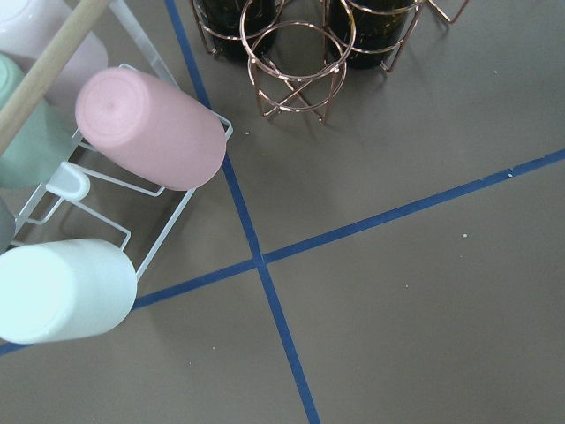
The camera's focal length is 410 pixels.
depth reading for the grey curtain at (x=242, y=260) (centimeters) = No grey curtain in this image.
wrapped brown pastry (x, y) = Wrapped brown pastry not visible.
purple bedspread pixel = Purple bedspread not visible.
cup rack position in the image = (x=72, y=183)
